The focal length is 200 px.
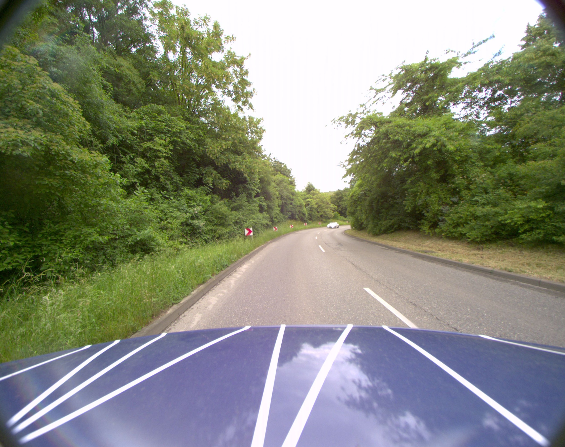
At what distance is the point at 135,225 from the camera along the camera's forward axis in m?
6.24

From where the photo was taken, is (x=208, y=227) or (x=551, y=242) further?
(x=208, y=227)

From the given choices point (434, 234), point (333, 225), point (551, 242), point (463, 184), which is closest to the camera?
point (551, 242)

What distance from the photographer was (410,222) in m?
13.2

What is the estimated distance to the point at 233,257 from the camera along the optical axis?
296 inches

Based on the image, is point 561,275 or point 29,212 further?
point 561,275

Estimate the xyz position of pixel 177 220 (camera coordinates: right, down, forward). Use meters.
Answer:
(-4.56, -0.23, 8.52)

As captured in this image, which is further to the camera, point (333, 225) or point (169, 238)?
point (333, 225)

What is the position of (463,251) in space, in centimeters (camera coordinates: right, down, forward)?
(750, 109, 826)

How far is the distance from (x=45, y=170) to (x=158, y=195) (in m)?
5.96

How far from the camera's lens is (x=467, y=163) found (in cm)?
912

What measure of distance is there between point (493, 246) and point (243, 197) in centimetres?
1383

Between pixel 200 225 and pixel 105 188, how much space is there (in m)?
5.59

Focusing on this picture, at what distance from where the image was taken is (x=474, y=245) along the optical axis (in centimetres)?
821

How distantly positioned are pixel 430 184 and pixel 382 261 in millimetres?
5158

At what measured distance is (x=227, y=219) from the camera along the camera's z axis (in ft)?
38.5

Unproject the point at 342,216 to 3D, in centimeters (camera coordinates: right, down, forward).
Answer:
(2070, -308, 6923)

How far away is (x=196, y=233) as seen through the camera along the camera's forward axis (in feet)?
31.7

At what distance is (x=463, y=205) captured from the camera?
899 cm

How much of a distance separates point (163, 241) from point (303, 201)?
41537mm

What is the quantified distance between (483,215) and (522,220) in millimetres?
919

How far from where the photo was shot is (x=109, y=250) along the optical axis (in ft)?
18.6

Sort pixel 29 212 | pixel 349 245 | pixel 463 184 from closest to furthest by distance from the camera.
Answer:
pixel 29 212 → pixel 463 184 → pixel 349 245
